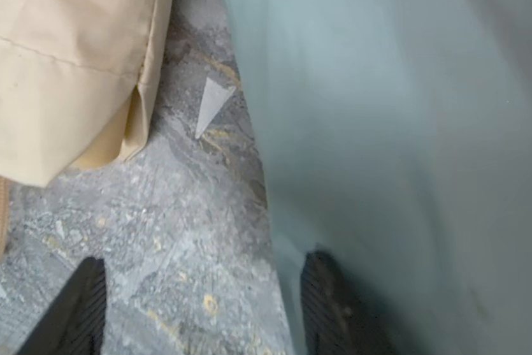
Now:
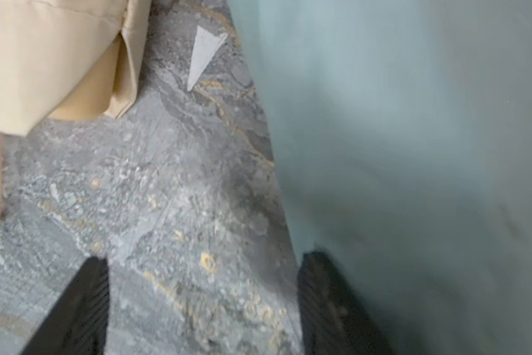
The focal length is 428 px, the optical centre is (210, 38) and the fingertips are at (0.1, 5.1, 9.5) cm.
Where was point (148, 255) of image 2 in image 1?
[151, 295]
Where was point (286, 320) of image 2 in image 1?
out of view
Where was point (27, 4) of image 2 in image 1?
[51, 63]
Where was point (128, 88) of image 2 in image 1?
[138, 135]
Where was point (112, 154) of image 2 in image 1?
[119, 195]
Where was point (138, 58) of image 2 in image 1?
[150, 108]
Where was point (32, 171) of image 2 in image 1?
[38, 207]
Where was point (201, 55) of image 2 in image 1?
[209, 105]
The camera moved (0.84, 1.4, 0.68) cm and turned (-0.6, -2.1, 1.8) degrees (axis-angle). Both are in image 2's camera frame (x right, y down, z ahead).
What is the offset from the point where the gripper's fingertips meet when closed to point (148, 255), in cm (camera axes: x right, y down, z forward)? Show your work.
In image 1: (151, 295)
Lens distortion: small, but non-square pixels can throw off triangulation
Depth ≈ 13.9 cm
Right of the camera ≈ -2.0 cm
Down from the camera ≈ 6.6 cm
Offset = (right, down, depth) - fingertips = (-2.0, 6.6, 13.9) - (0.1, 5.1, 9.5) = (-2.1, 1.5, 4.4) cm
Is that point where the fingertips would close? no
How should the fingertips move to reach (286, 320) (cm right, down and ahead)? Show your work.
In image 1: out of view, so can't triangulate
Depth ≈ 12.2 cm
Right of the camera ≈ 2.2 cm
Down from the camera ≈ 7.5 cm
Offset = (right, down, depth) - fingertips = (2.2, 7.5, 12.2) - (0.1, 5.1, 9.5) = (2.1, 2.4, 2.7) cm
Is that point where the fingertips would close? no
